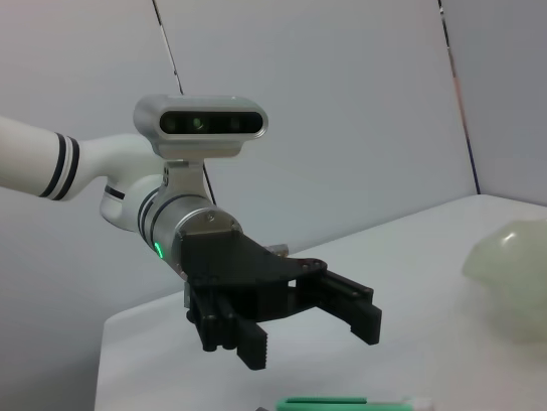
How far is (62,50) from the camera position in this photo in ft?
2.628

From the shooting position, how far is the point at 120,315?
838 millimetres

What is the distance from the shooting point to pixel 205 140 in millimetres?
422

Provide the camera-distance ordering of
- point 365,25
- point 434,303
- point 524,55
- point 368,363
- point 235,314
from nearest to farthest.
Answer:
1. point 235,314
2. point 368,363
3. point 434,303
4. point 524,55
5. point 365,25

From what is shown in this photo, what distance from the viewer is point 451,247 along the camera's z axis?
762 mm

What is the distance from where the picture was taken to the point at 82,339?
864mm

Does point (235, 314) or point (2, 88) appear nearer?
point (235, 314)

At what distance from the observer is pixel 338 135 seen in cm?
90.4

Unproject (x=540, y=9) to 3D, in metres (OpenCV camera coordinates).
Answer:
(0.305, -0.224, 0.710)

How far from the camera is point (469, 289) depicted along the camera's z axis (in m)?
0.628

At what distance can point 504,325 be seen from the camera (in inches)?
21.10

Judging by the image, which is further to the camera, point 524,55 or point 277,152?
point 277,152

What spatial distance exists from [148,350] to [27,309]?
24.7 cm

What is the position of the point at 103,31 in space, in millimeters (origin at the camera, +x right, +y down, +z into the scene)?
(-226, -230, 809)

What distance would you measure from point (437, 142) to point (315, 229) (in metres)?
0.229

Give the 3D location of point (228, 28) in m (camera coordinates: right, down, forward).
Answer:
(-0.062, -0.244, 0.845)

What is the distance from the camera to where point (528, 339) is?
503 mm

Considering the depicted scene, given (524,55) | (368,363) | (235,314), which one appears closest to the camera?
(235,314)

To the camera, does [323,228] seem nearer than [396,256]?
No

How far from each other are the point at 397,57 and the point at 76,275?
0.556m

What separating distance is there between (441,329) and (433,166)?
0.432 m

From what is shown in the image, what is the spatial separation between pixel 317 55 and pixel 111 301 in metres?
0.458

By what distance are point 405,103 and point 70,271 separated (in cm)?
54.2
